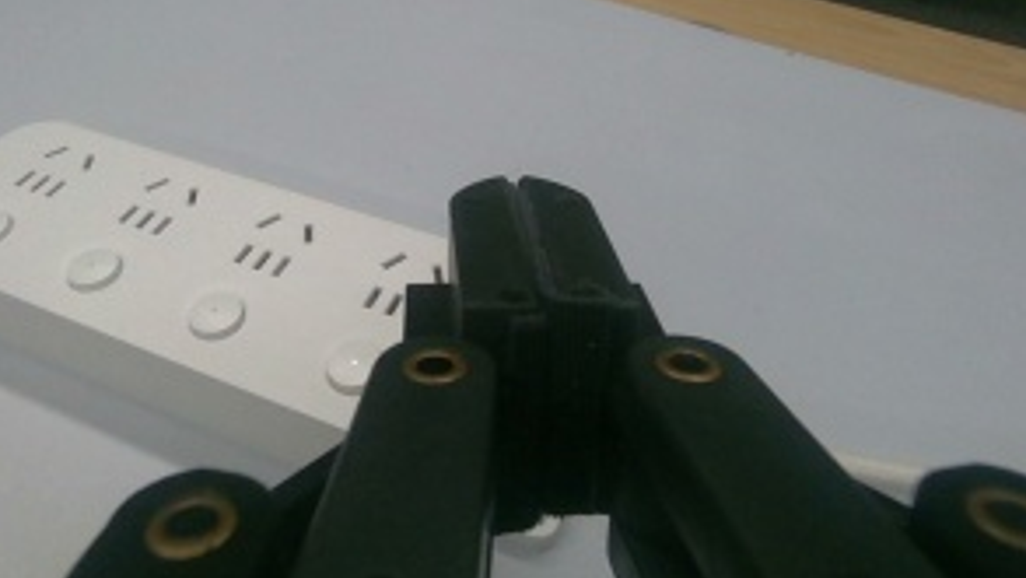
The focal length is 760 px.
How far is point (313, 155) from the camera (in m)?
0.30
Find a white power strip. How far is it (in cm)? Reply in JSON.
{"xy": [180, 278], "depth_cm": 21.7}
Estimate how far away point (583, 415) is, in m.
0.08
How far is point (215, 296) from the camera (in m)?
0.21
